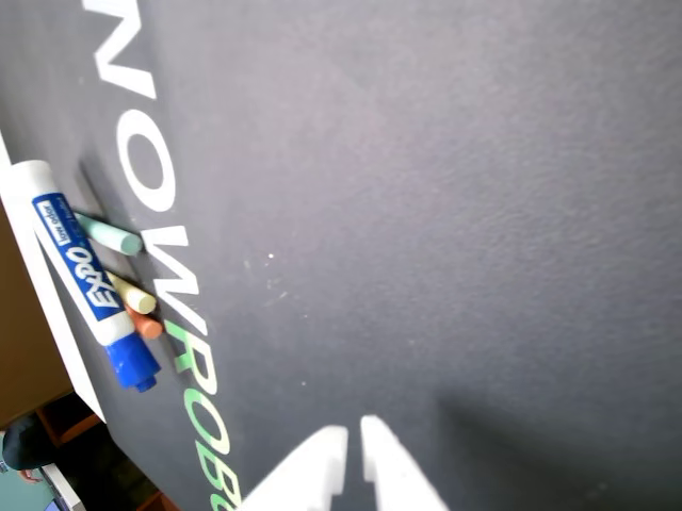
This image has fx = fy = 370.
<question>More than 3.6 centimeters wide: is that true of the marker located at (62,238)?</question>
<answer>No.</answer>
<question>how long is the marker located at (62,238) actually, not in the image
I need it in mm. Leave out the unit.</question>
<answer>120</answer>
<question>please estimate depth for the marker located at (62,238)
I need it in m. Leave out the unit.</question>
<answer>0.170</answer>
